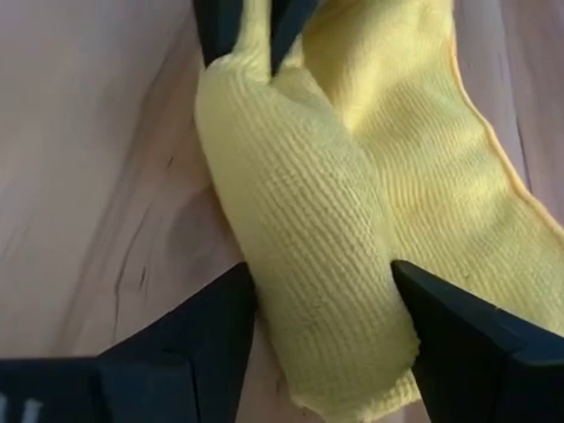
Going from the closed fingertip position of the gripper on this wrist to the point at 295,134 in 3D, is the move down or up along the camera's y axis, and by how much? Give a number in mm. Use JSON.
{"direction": "up", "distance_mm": 39}

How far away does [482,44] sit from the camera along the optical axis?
156 mm

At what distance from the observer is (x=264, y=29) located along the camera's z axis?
0.109 meters

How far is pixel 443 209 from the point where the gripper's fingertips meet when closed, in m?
0.045

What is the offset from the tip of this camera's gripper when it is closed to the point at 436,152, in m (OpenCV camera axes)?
(0.039, -0.039, 0.019)

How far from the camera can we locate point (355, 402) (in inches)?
3.42

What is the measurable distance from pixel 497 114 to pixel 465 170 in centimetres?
3.3

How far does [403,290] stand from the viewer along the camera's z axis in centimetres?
9.3

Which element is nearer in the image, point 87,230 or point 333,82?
point 87,230

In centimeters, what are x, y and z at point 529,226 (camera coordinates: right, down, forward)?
(8.0, 0.5, 12.0)

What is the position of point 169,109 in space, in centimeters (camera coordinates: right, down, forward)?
(-3.6, -3.3, 12.3)

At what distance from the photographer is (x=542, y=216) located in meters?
0.121

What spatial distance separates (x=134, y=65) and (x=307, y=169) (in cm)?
7.6

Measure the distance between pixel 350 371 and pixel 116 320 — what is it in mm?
58

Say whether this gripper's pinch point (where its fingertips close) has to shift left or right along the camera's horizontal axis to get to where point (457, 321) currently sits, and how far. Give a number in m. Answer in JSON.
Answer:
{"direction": "right", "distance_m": 0.020}

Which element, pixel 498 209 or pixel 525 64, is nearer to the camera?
pixel 498 209

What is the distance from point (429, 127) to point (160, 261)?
3.87 inches

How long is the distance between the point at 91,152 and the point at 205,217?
0.130ft

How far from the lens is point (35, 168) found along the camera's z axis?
0.356 feet

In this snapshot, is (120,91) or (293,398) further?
(120,91)

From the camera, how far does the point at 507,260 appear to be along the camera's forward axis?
115 mm

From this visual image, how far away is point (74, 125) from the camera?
0.380ft

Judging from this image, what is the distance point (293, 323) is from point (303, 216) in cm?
2.6

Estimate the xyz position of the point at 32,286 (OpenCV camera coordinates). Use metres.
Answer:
(-0.062, 0.019, 0.095)

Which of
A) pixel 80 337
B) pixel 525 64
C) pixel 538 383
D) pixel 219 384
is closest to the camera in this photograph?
pixel 538 383

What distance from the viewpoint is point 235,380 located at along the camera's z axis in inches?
3.29

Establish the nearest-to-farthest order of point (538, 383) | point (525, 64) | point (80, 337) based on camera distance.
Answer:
1. point (538, 383)
2. point (80, 337)
3. point (525, 64)
